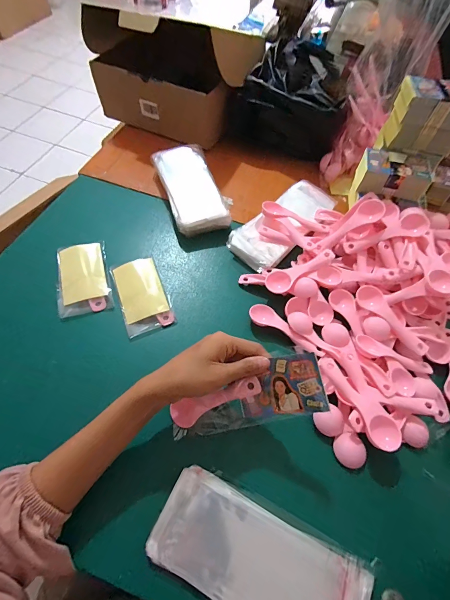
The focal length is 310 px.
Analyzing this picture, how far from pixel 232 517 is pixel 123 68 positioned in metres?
0.710

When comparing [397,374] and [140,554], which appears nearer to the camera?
[140,554]

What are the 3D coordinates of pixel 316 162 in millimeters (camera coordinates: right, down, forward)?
(178, -267, 592)

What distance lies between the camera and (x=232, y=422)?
0.333 meters

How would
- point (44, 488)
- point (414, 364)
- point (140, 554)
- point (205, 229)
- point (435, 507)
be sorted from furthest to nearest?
point (205, 229)
point (414, 364)
point (435, 507)
point (140, 554)
point (44, 488)

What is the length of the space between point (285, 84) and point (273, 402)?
1.857 feet

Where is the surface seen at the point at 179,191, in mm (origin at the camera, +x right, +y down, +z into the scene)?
(-75, -177, 499)

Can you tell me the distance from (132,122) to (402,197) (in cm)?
52.1

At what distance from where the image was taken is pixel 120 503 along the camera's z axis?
31.2cm

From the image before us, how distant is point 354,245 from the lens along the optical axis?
454 mm

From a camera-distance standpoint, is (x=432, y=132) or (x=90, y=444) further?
(x=432, y=132)

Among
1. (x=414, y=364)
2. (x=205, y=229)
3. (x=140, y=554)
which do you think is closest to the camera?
(x=140, y=554)

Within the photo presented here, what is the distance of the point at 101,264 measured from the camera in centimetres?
44.5

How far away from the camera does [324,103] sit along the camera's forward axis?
1.766 feet

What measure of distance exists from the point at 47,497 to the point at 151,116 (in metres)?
0.627

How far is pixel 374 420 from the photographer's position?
1.112 ft

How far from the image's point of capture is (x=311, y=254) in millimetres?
466

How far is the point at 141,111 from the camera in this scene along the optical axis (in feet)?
1.953

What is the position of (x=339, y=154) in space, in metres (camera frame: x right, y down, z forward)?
(0.216, -0.273, 0.574)

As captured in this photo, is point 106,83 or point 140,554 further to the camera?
point 106,83

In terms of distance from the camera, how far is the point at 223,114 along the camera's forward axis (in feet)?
1.867

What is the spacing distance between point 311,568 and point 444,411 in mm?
241

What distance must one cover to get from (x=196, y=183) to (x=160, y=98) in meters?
0.204
